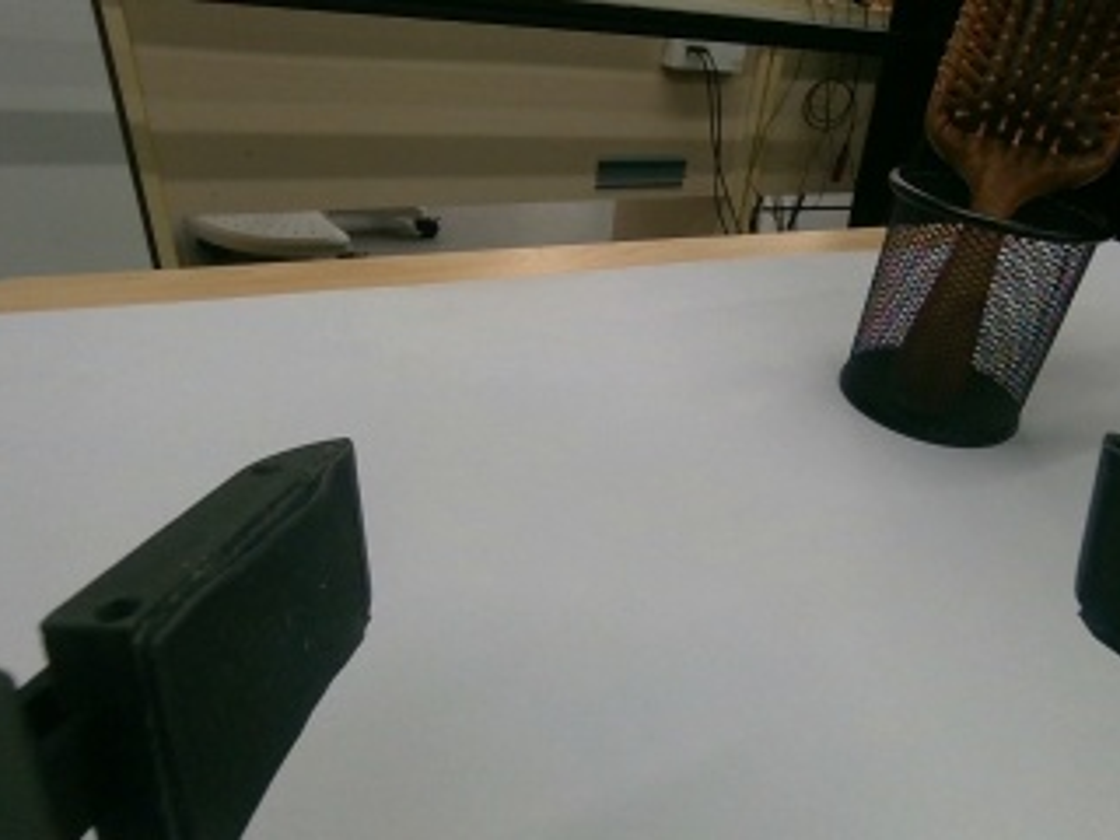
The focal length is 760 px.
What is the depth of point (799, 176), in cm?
174.9
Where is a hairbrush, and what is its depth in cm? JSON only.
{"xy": [1051, 61], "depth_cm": 31.2}
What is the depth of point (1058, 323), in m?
0.31
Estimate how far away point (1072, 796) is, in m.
0.19
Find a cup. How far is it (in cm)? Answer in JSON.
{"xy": [978, 274], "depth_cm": 29.3}
